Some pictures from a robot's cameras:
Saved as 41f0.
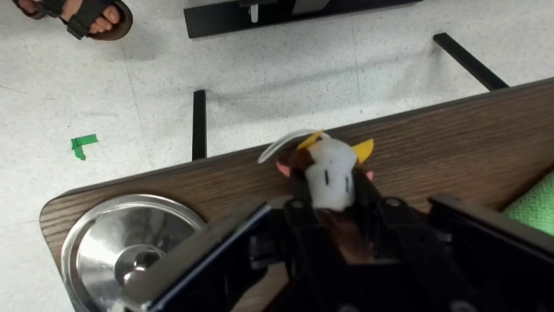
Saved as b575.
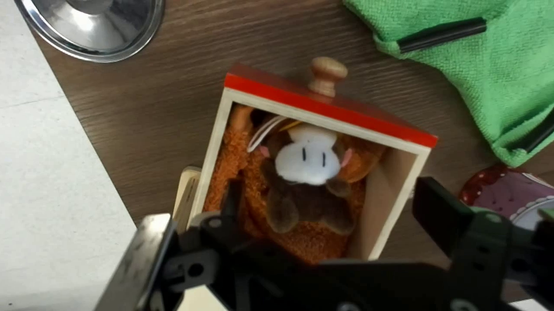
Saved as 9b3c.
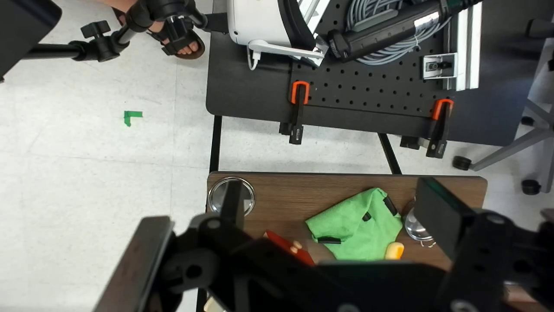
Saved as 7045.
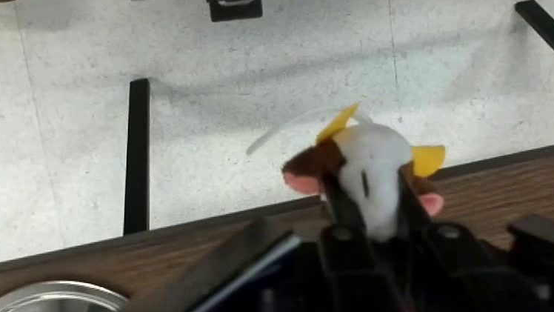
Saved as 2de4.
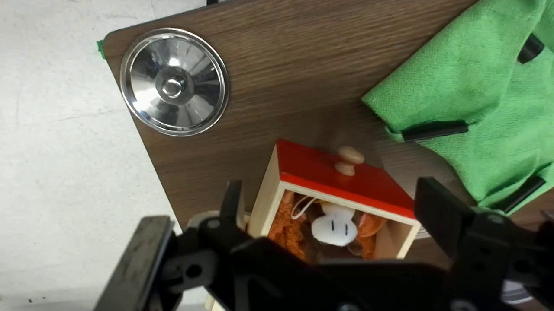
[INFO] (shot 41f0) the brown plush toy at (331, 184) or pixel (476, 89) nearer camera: the brown plush toy at (331, 184)
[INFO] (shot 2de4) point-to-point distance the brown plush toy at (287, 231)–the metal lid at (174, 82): 16.9 centimeters
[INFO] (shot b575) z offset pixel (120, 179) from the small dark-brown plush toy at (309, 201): 10.5 centimeters
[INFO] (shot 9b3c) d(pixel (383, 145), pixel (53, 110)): 131.0 centimeters
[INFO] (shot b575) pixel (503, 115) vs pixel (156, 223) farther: pixel (503, 115)
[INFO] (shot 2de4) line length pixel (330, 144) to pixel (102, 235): 130.1 centimeters
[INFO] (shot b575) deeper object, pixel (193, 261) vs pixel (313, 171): pixel (313, 171)
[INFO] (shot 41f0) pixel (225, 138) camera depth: 93.4 centimeters
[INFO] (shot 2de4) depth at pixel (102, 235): 130.5 centimeters
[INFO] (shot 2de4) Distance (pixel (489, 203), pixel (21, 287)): 184.2 centimeters
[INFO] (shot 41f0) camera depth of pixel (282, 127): 93.1 centimeters
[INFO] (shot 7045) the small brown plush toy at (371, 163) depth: 15.7 centimeters
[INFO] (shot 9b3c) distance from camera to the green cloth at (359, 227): 70.3 centimeters
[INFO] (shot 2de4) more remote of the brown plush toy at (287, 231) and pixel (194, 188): pixel (194, 188)
